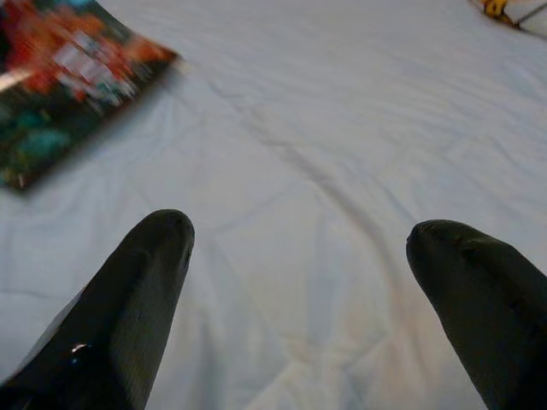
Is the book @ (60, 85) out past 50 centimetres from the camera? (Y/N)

N

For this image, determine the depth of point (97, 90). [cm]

29.2 centimetres

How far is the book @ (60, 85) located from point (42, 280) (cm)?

17.3 centimetres

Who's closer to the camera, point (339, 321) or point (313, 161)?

point (339, 321)

